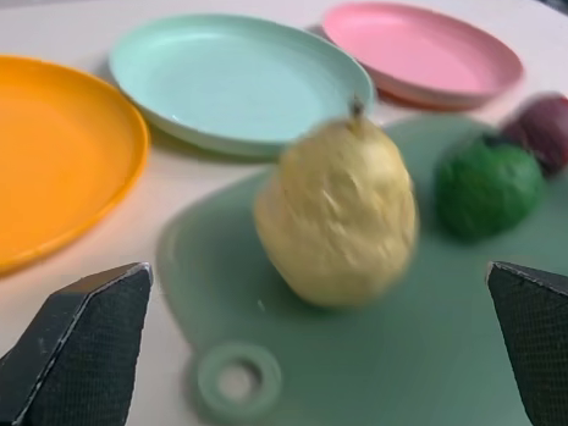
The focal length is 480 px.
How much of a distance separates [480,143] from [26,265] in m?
0.237

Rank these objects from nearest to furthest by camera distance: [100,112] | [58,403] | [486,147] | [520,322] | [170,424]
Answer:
[58,403]
[520,322]
[170,424]
[486,147]
[100,112]

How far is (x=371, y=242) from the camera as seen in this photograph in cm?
18.9

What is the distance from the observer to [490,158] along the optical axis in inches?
10.04

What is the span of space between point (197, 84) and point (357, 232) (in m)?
0.230

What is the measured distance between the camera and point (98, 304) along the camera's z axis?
0.247 ft

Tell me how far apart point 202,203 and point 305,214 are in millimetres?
100

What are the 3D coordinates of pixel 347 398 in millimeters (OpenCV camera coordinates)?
(26, 76, 194)

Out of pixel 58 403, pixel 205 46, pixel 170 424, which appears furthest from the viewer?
pixel 205 46

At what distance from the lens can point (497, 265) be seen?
98mm

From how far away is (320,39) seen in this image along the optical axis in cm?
41.9

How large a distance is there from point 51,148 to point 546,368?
0.282 metres

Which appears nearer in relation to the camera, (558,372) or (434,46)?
(558,372)

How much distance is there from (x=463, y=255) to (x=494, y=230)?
2.2 cm

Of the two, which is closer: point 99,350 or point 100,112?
point 99,350

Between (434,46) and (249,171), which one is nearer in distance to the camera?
(249,171)

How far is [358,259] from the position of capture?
0.190m

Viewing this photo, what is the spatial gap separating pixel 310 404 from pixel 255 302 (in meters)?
0.054

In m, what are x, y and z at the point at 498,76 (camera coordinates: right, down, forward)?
(0.203, -0.129, 0.464)

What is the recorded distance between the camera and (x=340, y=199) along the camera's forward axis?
18.2cm

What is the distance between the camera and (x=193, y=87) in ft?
1.196

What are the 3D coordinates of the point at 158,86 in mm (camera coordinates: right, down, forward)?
(-92, -92, 355)

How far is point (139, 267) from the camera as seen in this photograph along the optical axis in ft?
0.308
